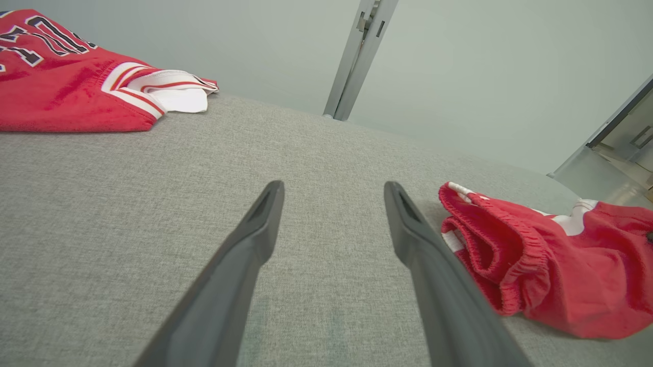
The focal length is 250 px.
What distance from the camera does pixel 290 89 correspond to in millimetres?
639

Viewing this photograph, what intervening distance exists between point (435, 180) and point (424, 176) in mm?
17

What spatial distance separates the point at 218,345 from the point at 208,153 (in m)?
0.203

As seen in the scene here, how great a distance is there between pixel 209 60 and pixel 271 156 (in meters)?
0.453

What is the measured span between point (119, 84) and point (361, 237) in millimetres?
289

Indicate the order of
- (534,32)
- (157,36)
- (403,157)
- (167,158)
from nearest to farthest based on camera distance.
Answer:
(167,158), (403,157), (157,36), (534,32)

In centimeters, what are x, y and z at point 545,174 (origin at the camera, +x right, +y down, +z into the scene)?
(89.2, -0.5, 98.7)

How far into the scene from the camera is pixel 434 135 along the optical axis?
2.606ft

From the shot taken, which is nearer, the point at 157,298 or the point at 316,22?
the point at 157,298

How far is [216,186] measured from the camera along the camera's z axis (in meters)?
0.203

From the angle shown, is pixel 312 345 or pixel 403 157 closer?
pixel 312 345

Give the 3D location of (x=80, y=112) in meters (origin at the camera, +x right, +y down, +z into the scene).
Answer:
(-0.210, -0.053, 0.202)

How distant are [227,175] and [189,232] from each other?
0.062m

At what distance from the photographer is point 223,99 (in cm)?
33.6

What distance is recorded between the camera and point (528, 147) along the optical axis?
88.2cm

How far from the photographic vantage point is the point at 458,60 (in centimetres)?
64.7

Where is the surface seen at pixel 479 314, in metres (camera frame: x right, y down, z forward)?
(0.034, 0.031, 0.055)

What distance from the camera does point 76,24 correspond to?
18.95 inches

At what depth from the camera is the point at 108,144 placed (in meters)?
0.202

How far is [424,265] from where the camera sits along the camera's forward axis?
0.226ft

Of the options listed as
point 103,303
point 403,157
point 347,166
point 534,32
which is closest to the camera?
point 103,303

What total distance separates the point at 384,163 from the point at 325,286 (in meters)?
0.188

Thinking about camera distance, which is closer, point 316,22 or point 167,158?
point 167,158
